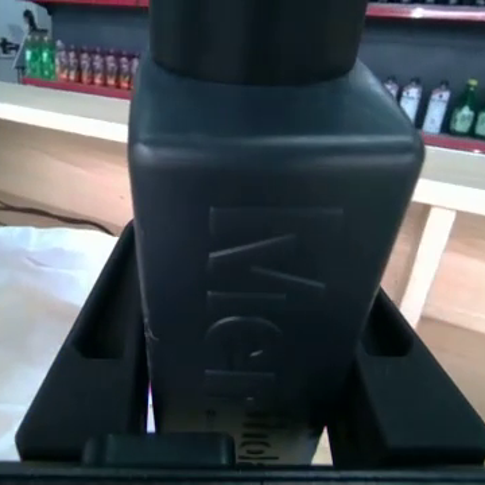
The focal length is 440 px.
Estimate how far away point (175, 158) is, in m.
0.05
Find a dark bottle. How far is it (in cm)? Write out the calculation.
Pixel: (266, 229)
Edges: (136, 232), (396, 232)
Apparent size = 396 − 136 = 260 px
True size ≈ 3.5 cm
Distance = focal length × true size ÷ apparent size = 440 × 3.5 ÷ 260 = 5.9 cm
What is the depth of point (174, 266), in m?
0.06
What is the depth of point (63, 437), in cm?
6.7
